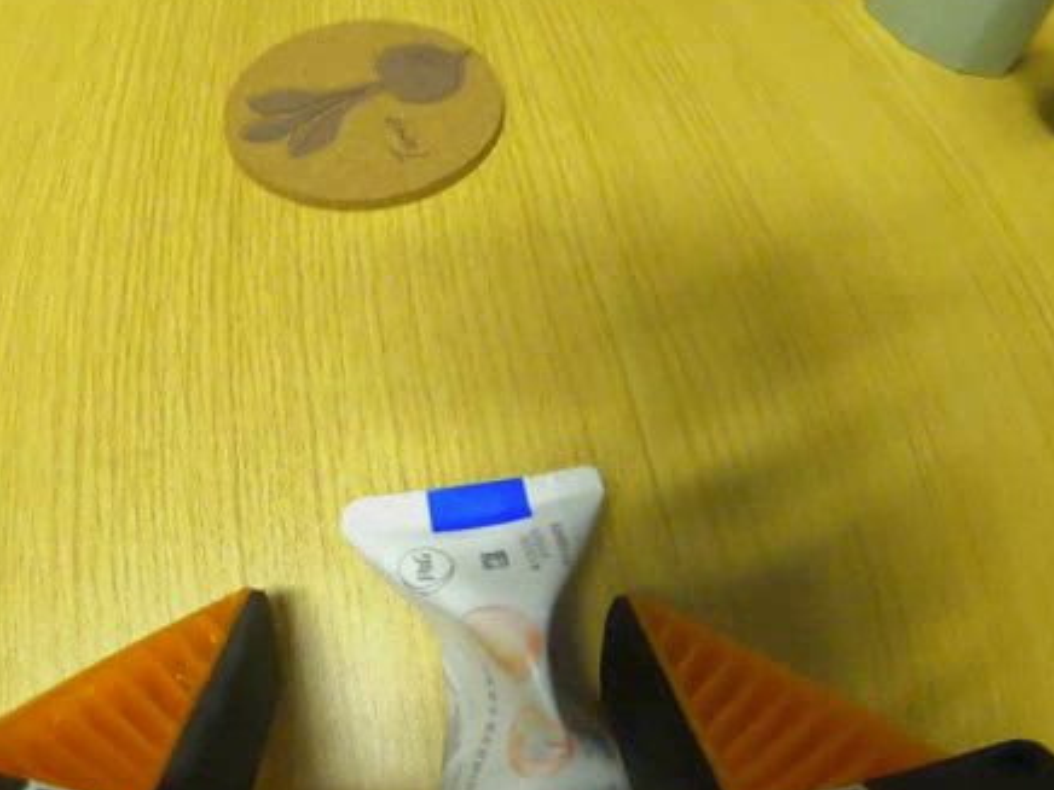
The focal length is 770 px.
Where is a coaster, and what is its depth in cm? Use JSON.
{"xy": [373, 105], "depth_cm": 21.8}
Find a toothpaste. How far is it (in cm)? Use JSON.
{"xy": [470, 544], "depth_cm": 13.7}
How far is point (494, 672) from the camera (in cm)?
12.3
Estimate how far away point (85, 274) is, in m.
0.188
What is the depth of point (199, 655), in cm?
11.6
